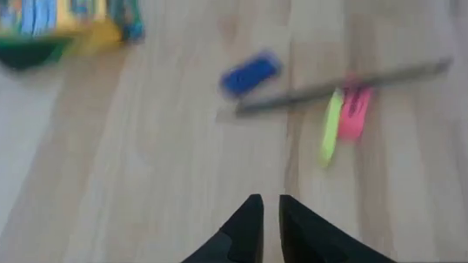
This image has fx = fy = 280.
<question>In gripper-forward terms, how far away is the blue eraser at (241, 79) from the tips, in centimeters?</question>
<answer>~12.4 cm</answer>
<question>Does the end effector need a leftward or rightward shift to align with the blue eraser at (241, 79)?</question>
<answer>left</answer>
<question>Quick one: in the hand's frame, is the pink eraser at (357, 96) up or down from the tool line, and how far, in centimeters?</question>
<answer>up: 2.9 cm</answer>
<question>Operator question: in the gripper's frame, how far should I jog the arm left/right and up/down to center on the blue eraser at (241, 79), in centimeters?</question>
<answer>left: 1.5 cm, up: 3.9 cm</answer>
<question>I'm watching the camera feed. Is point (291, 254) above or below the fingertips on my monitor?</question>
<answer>below</answer>
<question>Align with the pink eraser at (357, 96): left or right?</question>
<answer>right</answer>
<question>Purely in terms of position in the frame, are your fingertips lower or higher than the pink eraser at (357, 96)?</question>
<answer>lower</answer>
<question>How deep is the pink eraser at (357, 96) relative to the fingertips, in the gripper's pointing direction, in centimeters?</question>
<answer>~11.1 cm</answer>
